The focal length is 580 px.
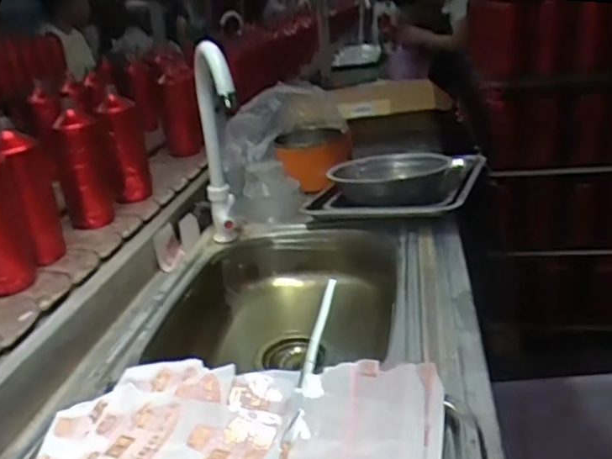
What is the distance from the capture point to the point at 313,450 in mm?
480

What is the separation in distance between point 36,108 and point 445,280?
984 mm

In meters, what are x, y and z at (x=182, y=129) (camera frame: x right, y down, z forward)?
(-0.275, -0.224, 1.298)

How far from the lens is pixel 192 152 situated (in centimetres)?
133.6

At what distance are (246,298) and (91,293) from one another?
0.806 ft

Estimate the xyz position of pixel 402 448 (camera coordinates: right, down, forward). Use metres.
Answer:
(0.077, 0.176, 0.470)

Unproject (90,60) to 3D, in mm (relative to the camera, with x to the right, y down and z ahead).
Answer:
(-996, -783, 2677)

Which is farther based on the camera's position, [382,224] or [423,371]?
[382,224]

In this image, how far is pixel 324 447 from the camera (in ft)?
1.579

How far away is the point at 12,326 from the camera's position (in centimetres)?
69.9

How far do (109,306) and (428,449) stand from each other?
1.567ft

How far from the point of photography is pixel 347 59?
9.132 feet

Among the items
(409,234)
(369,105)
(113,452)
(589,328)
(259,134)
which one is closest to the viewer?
(113,452)

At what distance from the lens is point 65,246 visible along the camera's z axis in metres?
0.902

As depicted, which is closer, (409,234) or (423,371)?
(423,371)

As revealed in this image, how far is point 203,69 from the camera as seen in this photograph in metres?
0.766

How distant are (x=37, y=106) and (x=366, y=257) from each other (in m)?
0.813

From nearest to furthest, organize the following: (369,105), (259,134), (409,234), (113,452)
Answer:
(113,452) → (409,234) → (259,134) → (369,105)

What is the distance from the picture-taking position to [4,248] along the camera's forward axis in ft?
2.529

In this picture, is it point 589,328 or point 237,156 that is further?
point 589,328

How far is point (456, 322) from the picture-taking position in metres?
0.628

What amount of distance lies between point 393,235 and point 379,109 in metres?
0.552

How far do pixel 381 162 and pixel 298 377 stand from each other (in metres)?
0.595
